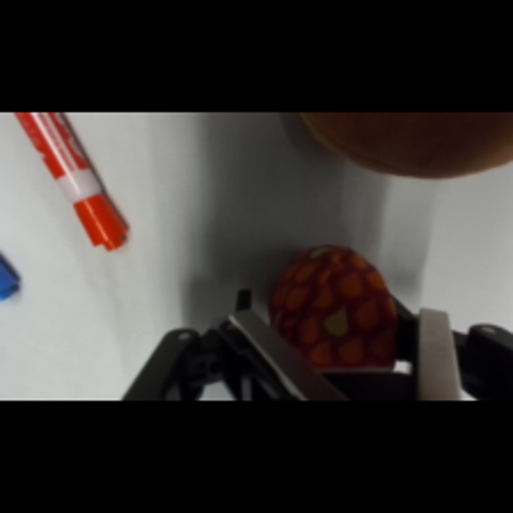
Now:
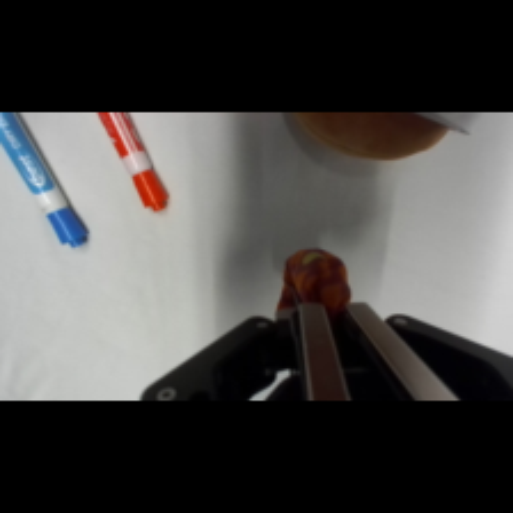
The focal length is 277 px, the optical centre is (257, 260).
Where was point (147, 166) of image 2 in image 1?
[96, 189]
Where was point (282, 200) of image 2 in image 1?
[282, 229]
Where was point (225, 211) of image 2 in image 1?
[206, 246]
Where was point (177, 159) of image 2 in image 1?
[137, 178]
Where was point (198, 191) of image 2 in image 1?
[168, 220]
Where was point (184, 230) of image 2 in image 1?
[151, 272]
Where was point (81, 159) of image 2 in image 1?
[1, 180]
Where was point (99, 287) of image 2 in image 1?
[39, 349]
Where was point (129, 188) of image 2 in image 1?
[71, 220]
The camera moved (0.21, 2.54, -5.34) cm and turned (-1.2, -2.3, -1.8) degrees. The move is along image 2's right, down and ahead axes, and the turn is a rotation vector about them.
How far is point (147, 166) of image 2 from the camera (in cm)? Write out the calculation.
Match in image 1: (96, 189)
Lens distortion: small
Corrected for the turn = (96, 189) rotated by (1.2, 2.3, 1.8) degrees = (112, 180)
Disparity in x = 112 − 147 = -35 px
Pixels from centre = 112 − 257 = -145 px
Depth = (focal length × move right − pixels from centre × move ahead) ÷ disparity = (277 × 0.21 − (-145) × (-5.34)) ÷ (-35) = (58.17 − 774.3) ÷ (-35) = -716.13 ÷ (-35) = 20.5 cm
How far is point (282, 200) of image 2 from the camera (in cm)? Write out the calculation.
Match in image 1: (282, 229)
Lens distortion: small
Corrected for the turn = (282, 229) rotated by (1.2, 2.3, 1.8) degrees = (294, 224)
Disparity in y = 224 − 200 = 24 px
Pixels from centre = 224 − 260 = -36 px
Depth = (focal length × move down − pixels from centre × move ahead) ÷ disparity = (277 × 2.54 − (-36) × (-5.34)) ÷ 24 = (703.58 − 192.24) ÷ 24 = 511.34 ÷ 24 = 21.3 cm
